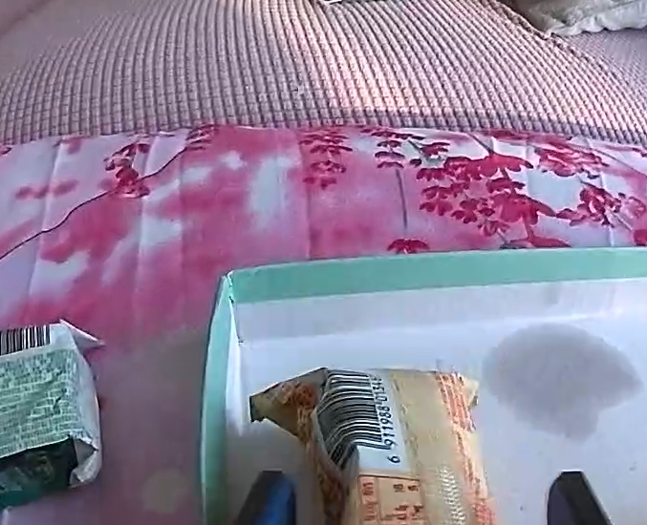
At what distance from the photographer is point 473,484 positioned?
4.81 inches

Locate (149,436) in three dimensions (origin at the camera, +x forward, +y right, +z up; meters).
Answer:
(0.171, -0.055, -0.052)

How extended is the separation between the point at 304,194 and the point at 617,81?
0.889 ft

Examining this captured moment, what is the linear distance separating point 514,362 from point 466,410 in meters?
0.050

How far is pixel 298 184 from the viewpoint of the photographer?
0.261m

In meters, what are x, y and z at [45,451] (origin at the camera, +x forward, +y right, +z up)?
(0.145, -0.079, -0.049)

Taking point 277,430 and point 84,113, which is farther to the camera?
point 84,113

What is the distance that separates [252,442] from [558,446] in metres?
0.095

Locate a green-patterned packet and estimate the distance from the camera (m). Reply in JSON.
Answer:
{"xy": [10, 434], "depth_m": 0.144}

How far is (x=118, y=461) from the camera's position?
0.164m

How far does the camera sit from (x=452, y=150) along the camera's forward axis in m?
0.286

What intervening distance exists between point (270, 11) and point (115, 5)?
144mm

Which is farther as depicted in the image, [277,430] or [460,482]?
[277,430]

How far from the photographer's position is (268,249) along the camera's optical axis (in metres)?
0.231

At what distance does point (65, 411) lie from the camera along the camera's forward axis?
0.151m

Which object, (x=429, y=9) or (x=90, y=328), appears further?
(x=429, y=9)

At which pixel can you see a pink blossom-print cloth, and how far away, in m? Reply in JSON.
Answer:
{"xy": [324, 215], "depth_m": 0.246}

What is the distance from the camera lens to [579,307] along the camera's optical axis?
207 millimetres

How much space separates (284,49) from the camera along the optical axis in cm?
37.0
